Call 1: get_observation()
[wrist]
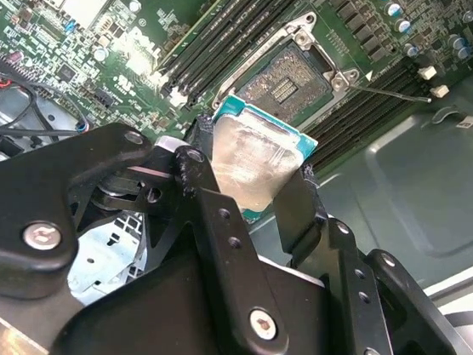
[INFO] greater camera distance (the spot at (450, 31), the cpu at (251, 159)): spot at (450, 31)
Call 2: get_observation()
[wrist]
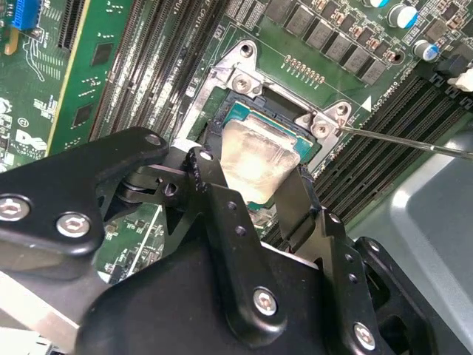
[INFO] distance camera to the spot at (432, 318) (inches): 3.4
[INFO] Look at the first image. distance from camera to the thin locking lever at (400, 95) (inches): 10.6
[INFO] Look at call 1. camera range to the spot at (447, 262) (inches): 7.5
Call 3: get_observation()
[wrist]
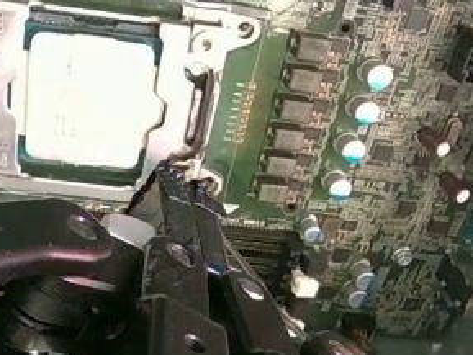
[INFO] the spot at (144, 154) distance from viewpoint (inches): 8.6
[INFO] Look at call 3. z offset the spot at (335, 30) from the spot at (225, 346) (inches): 4.9
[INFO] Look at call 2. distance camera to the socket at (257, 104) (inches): 5.6
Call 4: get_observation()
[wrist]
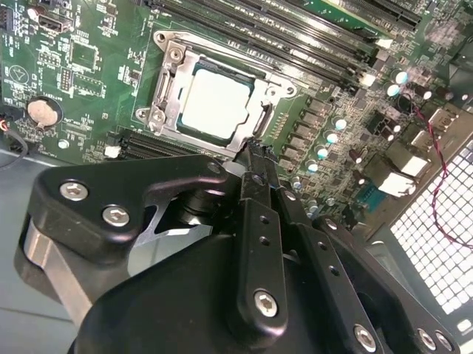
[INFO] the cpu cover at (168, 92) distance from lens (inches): 7.9
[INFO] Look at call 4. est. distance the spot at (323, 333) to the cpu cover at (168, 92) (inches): 6.9
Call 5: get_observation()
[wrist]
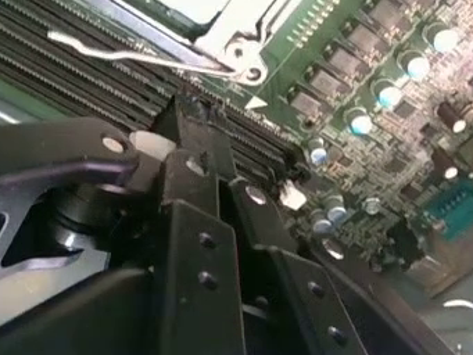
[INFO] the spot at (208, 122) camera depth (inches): 6.0
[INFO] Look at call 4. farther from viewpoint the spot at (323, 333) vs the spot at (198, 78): spot at (198, 78)
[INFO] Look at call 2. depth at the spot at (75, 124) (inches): 5.0
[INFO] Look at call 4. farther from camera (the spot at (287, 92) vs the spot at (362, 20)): spot at (287, 92)
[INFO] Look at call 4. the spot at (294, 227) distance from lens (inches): 4.0
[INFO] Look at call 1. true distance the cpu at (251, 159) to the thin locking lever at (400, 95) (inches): 7.2
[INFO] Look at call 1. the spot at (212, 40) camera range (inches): 9.7
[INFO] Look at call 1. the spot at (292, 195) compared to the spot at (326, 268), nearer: spot at (326, 268)
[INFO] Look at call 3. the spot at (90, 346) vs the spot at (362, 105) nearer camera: spot at (90, 346)
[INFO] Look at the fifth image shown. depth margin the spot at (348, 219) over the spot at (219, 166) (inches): 4.9
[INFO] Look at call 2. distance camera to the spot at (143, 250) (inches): 8.1
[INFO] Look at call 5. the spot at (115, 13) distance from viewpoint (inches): 7.4
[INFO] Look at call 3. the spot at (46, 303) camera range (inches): 4.0
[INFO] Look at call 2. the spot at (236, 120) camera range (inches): 5.4
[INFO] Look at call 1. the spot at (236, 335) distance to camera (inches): 2.3
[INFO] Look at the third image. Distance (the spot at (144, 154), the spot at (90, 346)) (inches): 4.6
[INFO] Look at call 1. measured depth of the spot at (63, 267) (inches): 2.3
